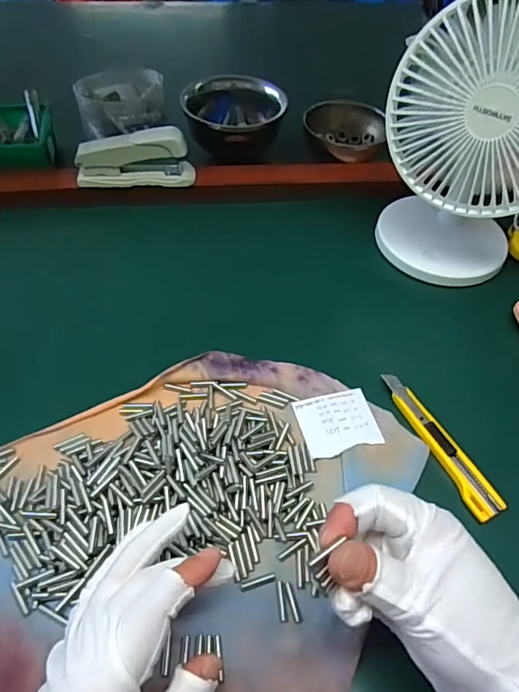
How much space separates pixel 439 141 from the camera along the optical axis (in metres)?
0.418

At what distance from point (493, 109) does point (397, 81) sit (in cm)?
8.1

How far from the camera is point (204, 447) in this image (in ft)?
1.154

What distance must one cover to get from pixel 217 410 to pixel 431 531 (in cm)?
18.8

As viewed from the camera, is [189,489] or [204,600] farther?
[189,489]

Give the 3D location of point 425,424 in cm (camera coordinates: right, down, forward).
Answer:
(13.1, 6.2, 38.1)

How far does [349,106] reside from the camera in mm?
614

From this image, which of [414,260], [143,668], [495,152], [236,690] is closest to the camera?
[143,668]

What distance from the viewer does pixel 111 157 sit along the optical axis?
51.1cm

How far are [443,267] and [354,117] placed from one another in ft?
0.849

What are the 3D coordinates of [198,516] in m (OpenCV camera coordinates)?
(-0.041, 0.114, 0.324)

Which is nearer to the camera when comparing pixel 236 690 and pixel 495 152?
pixel 236 690

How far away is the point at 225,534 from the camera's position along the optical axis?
12.62 inches

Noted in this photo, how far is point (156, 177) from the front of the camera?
0.530 metres

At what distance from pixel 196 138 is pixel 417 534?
0.523m

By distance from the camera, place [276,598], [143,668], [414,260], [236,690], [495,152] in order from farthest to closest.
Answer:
1. [414,260]
2. [495,152]
3. [276,598]
4. [236,690]
5. [143,668]

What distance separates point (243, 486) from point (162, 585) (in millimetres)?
112

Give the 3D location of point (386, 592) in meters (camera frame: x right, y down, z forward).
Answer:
(0.057, 0.112, 0.218)

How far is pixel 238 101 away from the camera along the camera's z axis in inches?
24.37

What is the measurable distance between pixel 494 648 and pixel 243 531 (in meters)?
0.160

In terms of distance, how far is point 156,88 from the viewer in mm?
552

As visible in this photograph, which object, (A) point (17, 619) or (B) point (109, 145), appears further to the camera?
(B) point (109, 145)

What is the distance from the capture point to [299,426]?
0.381 meters
